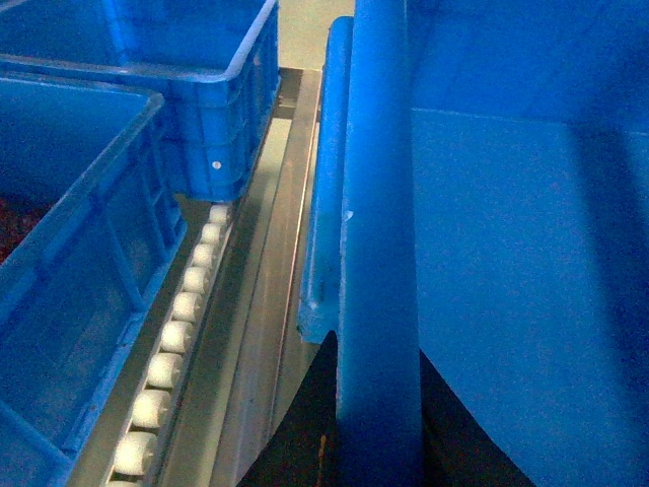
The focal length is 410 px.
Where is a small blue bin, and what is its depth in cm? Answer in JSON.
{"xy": [82, 281], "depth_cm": 29.5}
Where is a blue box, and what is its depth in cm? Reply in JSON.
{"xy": [219, 111], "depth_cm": 44.0}
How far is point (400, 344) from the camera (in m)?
0.071
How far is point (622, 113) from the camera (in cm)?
29.3
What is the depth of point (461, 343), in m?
0.236
